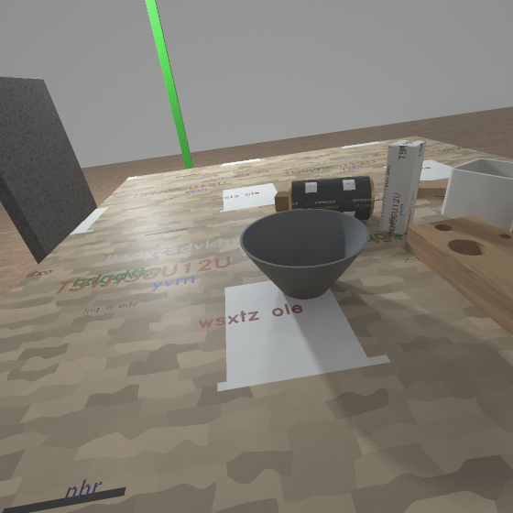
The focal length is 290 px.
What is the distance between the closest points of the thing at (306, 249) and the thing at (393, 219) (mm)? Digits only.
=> 102
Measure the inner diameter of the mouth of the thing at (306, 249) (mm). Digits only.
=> 125
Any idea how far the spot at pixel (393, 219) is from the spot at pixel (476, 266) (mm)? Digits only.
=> 139
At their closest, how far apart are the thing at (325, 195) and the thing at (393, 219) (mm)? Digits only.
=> 15
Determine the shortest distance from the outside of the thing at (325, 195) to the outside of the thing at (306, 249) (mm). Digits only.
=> 79
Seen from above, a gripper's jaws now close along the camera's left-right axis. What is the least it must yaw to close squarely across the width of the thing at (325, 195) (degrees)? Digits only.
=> 78
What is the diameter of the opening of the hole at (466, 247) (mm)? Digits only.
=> 34
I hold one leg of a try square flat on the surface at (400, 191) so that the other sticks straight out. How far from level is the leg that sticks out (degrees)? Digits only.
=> 0
